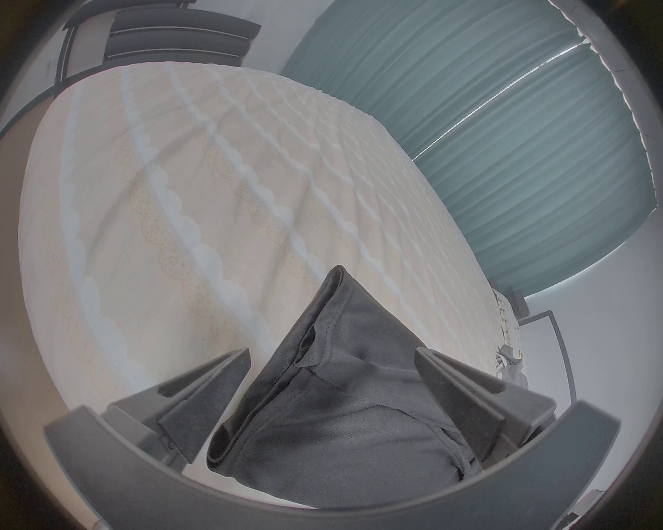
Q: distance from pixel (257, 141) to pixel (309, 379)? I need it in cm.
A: 25.0
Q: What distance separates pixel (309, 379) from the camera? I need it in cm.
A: 11.4
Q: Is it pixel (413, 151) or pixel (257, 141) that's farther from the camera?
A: pixel (413, 151)
